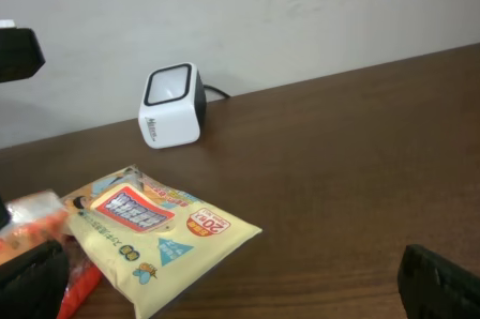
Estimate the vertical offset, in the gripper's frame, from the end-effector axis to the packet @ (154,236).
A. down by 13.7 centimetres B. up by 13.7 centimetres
A. down by 13.7 centimetres
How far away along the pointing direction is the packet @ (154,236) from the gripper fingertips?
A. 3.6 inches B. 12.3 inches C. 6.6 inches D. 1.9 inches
C. 6.6 inches
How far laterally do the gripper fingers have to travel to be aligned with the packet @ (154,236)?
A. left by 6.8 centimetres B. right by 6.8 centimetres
A. left by 6.8 centimetres
